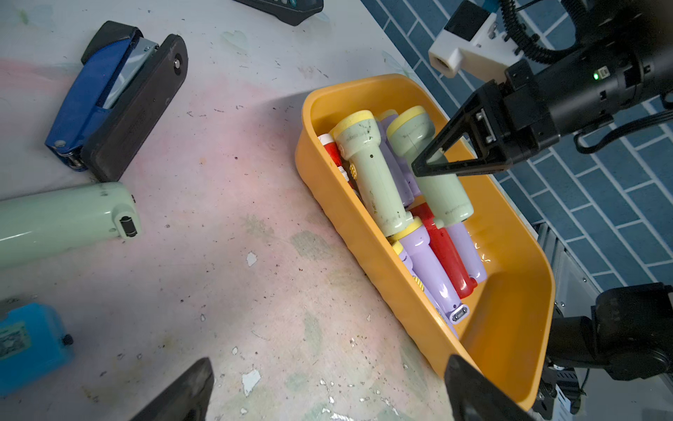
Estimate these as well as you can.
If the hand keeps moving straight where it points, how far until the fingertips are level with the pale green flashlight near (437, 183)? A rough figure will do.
18 cm.
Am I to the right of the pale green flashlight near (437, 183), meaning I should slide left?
No.
